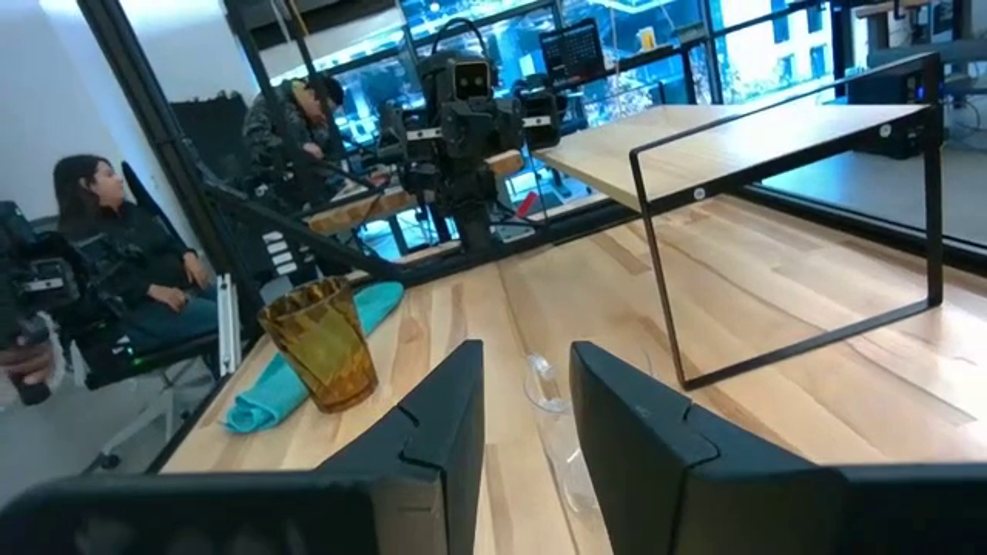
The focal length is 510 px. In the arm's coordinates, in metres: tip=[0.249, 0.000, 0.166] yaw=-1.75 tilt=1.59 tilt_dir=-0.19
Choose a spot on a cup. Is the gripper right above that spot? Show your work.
Cup: at (546, 384)
Spot straight below the gripper: below the image
Error right in the image ≈ -0.016 m
Error up in the image ≈ 0.275 m
Image right, in the arm's axes = (cos(yaw), sin(yaw)) = (cos(-1.75), sin(-1.75)) = (-0.178, -0.984)
Image up, in the arm's axes = (-sin(yaw), cos(yaw)) = (0.984, -0.178)
Move = error right * image right + error up * image up = -0.016 * (-0.178, -0.984) + 0.275 * (0.984, -0.178) = (0.273, -0.033) m
Goal = tip + move = (0.249, 0.000) + (0.273, -0.033) = (0.522, -0.033) m
Distance to move = sqrt(0.273^2 + (-0.033)^2) = 0.275 m
Lined up (within 0.02 m)? 0.275 >= 0.02, so no
